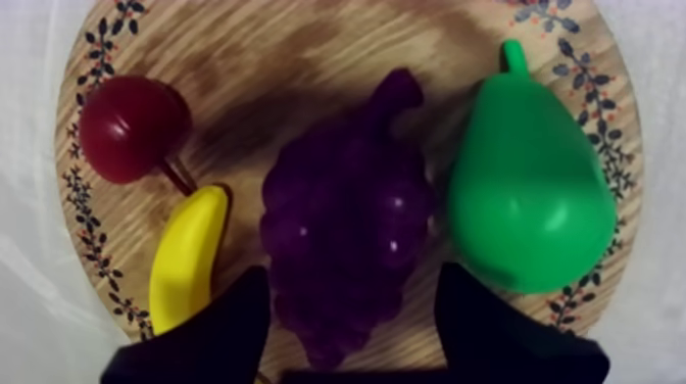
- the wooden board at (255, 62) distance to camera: 17 centimeters.
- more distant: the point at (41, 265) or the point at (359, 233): The point at (41, 265).
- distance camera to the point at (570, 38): 14 centimeters.
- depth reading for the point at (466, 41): 16 centimeters.
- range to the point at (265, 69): 17 centimeters.
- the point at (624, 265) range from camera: 17 centimeters.
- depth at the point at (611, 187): 16 centimeters.
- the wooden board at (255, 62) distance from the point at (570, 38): 14 centimeters.
